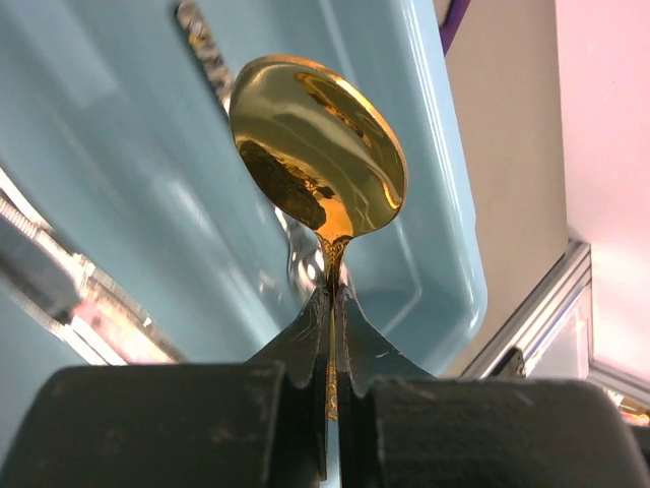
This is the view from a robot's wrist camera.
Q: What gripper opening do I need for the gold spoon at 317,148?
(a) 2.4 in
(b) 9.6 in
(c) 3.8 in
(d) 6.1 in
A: a
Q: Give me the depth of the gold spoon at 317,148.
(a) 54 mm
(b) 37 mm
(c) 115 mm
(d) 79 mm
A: c
